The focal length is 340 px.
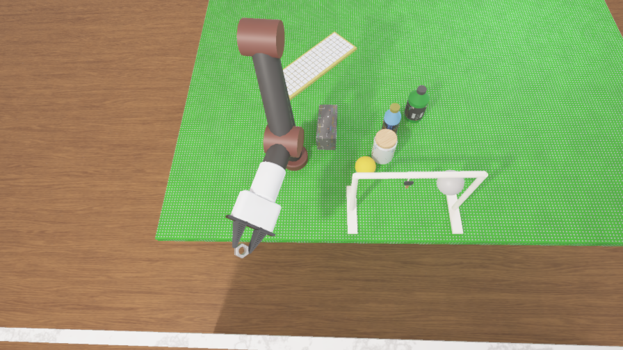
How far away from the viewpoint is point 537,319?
157.8 centimetres

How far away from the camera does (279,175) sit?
744 millimetres

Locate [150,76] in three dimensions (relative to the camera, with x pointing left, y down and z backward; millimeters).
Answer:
(1115, -682, -2377)

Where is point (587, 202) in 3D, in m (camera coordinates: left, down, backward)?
(-0.853, 0.085, -1.058)

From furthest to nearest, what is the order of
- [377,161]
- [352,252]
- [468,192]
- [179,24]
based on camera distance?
[179,24] > [352,252] > [377,161] > [468,192]

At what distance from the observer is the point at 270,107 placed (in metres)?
0.73

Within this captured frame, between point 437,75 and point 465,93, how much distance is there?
0.417ft

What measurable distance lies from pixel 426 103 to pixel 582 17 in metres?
0.85

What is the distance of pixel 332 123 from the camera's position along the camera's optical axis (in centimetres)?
115.3

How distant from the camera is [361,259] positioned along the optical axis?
174.8cm

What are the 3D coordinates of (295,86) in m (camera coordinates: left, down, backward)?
(0.060, -0.338, -1.308)

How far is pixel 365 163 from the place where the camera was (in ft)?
3.59

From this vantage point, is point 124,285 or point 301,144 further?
point 124,285

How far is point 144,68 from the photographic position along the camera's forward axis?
2.41 meters

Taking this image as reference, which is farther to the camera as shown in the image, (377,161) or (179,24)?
(179,24)

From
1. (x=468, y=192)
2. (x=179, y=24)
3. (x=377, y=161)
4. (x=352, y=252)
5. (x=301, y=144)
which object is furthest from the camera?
(x=179, y=24)

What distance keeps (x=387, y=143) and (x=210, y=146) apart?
626mm

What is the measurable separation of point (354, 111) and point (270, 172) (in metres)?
0.62

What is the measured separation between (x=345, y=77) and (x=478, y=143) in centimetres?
53.9

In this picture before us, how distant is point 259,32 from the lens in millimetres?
647

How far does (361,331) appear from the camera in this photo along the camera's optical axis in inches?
63.21

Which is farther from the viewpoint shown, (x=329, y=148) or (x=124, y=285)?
(x=124, y=285)

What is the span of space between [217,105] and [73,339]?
3.045ft
